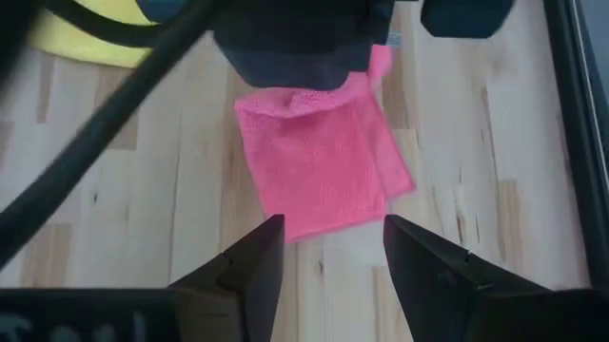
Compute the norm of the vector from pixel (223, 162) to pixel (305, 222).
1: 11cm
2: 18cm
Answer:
1
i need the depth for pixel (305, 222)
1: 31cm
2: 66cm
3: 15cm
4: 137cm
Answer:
1
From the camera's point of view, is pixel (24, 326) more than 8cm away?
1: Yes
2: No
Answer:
2
